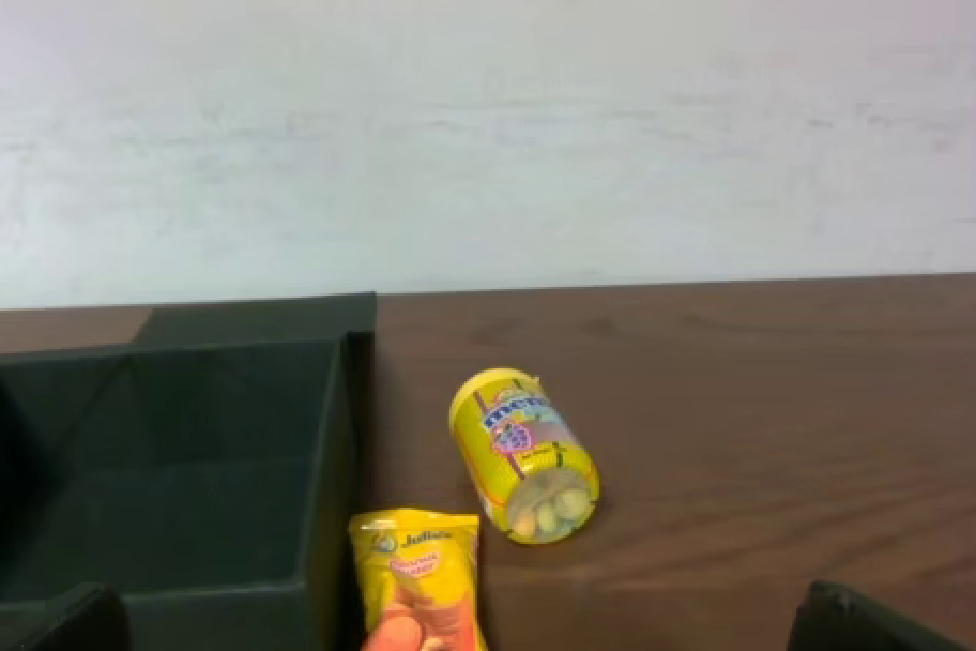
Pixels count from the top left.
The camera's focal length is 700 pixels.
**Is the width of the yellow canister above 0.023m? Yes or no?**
Yes.

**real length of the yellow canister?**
0.092m.

